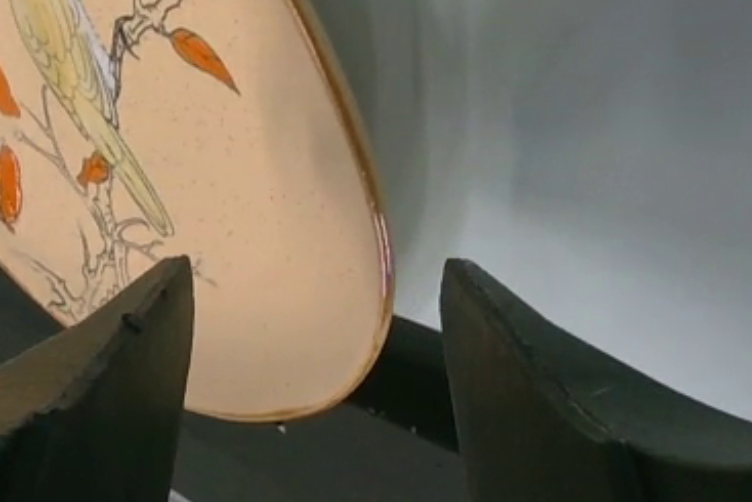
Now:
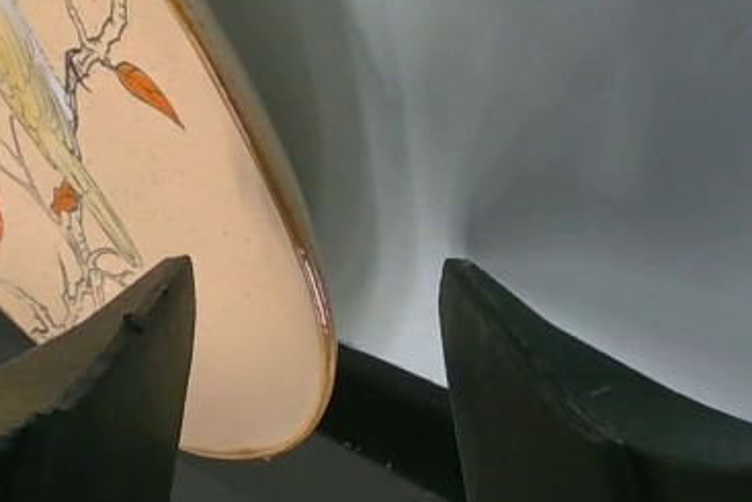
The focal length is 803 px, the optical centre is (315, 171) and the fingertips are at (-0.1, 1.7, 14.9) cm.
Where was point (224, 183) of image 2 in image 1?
[277, 148]
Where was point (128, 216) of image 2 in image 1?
[163, 184]
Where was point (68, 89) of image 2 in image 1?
[114, 56]
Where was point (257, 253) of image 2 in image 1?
[307, 217]
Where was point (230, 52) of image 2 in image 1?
[316, 11]
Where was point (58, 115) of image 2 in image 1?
[98, 84]
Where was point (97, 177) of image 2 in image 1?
[134, 146]
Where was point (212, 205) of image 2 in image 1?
[261, 171]
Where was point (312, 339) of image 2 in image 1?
[364, 298]
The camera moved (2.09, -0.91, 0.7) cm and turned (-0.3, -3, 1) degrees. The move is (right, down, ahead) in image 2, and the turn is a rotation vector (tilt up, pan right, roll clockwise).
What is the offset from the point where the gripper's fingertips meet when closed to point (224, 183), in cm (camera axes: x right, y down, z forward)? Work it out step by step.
Match in image 1: (277, 148)
Lens distortion: small
Corrected for the turn = (277, 148) rotated by (0.3, 3, -1) degrees = (319, 144)
Parallax in x = 319 - 224 = 95 px
Pixels from centre = 319 - 315 = 4 px
Depth = (focal length · move right - pixels from centre · move ahead) / parallax = (803 · 2.09 - 4 · 0.7) / 95 = (1678.27 - 2.8) / 95 = 1675.47 / 95 = 17.6 cm
Right of the camera = (x - centre x) · depth / focal length = (224 - 315) · 17.6 / 803 = -2.0 cm
Down from the camera = (y - centre y) · depth / focal length = (183 - 171) · 17.6 / 803 = 0.3 cm
Offset = (right, down, depth) - fingertips = (-2.0, 0.3, 17.6) - (-0.1, 1.7, 14.9) = (-1.9, -1.4, 2.7) cm
Between the fingers? no
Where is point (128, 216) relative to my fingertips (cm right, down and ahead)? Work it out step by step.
Match in image 1: (163, 184)
Lens distortion: small
Corrected for the turn = (163, 184) rotated by (0.3, 3, -1) degrees = (206, 182)
Parallax in x = 206 - 128 = 78 px
Pixels from centre = 206 - 315 = -109 px
Depth = (focal length · move right - pixels from centre · move ahead) / parallax = (803 · 2.09 - (-109) · 0.7) / 78 = (1678.27 - (-76.3)) / 78 = 1754.57 / 78 = 22.5 cm
Right of the camera = (x - centre x) · depth / focal length = (128 - 315) · 22.5 / 803 = -5.2 cm
Down from the camera = (y - centre y) · depth / focal length = (216 - 171) · 22.5 / 803 = 1.3 cm
Offset = (right, down, depth) - fingertips = (-5.2, 1.3, 22.5) - (-0.1, 1.7, 14.9) = (-5.1, -0.4, 7.6) cm
Between the fingers? no
